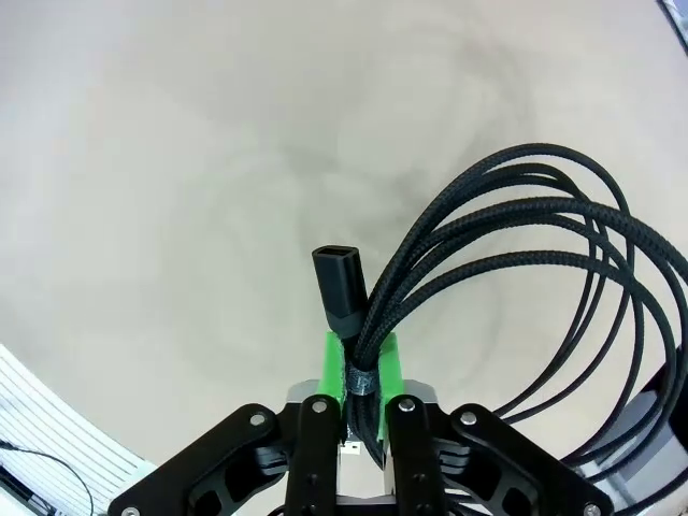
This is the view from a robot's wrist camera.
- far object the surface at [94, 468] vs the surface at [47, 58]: The surface at [94, 468].
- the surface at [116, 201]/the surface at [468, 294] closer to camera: The surface at [116, 201].
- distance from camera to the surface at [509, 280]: 0.255 m.
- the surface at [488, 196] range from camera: 0.231 m.
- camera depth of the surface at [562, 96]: 0.212 m.
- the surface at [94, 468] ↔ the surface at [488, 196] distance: 0.679 m.
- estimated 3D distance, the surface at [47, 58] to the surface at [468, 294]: 0.333 m.
